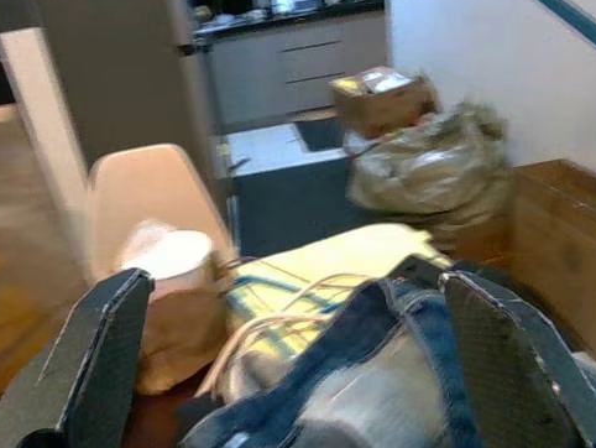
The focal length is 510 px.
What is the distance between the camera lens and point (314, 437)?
26.1 centimetres

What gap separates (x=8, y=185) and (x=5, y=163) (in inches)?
0.78

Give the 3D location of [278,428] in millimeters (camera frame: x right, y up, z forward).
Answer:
(-11, -118, 291)

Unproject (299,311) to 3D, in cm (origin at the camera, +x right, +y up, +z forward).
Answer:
(0.1, -8.8, 51.4)

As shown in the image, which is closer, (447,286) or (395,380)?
(447,286)

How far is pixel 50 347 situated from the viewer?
77 millimetres

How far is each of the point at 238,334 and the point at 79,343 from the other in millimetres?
426

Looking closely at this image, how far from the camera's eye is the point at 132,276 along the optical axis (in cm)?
9.9

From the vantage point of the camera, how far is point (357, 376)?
28.8 cm

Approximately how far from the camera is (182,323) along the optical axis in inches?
17.95

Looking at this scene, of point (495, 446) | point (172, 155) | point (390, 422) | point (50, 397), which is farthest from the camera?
point (172, 155)

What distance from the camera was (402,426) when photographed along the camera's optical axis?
24.6 cm

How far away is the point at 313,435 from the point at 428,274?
21.9cm

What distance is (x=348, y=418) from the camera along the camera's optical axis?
0.260 m

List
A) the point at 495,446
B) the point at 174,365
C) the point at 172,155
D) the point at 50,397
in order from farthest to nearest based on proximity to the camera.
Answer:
the point at 172,155 → the point at 174,365 → the point at 495,446 → the point at 50,397

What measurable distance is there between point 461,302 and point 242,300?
45.4 centimetres

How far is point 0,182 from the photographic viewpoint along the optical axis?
39.9cm

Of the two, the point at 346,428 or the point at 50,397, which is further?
the point at 346,428

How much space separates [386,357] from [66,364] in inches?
9.49

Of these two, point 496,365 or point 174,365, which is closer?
point 496,365

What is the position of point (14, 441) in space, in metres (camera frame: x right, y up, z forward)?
(-0.036, -0.028, 0.062)

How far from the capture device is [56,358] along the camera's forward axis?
74 millimetres

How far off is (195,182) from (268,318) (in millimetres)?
722
